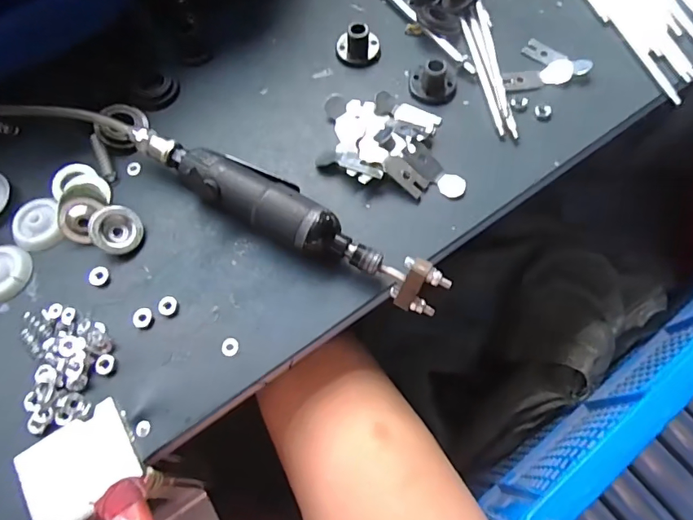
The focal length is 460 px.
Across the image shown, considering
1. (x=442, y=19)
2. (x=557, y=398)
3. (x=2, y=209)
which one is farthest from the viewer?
(x=557, y=398)

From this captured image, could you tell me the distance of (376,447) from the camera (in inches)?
14.47

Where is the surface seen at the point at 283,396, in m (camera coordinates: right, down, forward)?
(-0.054, 0.116, 0.391)

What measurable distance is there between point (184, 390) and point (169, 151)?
19.0cm

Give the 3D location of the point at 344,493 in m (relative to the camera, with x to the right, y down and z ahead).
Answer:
(-0.002, 0.182, 0.361)

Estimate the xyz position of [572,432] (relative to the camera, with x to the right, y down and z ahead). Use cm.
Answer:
(26.7, 20.5, 56.4)

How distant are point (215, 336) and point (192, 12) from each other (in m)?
0.343

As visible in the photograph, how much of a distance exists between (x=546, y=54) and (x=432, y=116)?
0.132 metres

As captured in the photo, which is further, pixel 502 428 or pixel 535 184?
pixel 502 428

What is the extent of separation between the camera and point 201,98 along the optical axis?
0.435 m

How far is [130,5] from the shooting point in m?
0.443

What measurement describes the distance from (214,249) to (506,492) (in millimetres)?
431

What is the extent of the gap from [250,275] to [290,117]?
157 mm

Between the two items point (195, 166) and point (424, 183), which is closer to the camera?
point (195, 166)

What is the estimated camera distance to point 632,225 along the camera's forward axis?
100.8 cm

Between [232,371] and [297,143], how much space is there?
0.676 ft

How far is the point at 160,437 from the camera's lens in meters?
0.326

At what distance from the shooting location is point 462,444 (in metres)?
0.668

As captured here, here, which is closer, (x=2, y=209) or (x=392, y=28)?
(x=2, y=209)

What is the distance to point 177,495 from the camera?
40.7 centimetres

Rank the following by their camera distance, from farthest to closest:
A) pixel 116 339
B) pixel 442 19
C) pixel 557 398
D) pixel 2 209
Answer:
pixel 557 398 > pixel 442 19 > pixel 2 209 > pixel 116 339

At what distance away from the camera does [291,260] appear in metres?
0.372

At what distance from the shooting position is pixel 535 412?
660 mm
